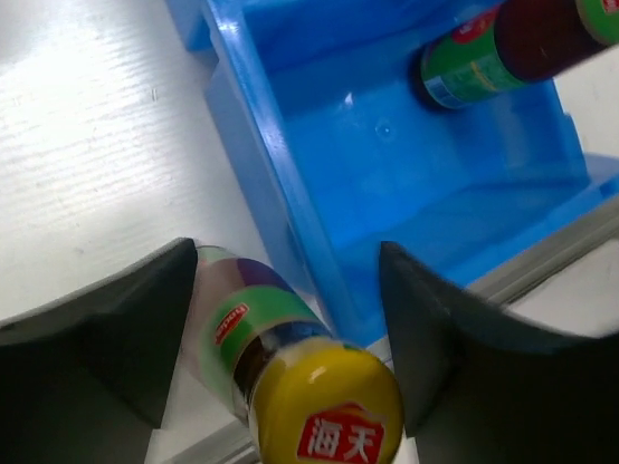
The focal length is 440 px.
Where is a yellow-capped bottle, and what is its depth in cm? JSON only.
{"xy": [317, 399], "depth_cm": 9.3}
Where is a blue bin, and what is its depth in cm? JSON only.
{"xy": [348, 167], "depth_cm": 30.2}
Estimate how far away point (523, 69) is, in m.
0.243
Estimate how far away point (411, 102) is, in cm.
32.2
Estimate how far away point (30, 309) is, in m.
0.233
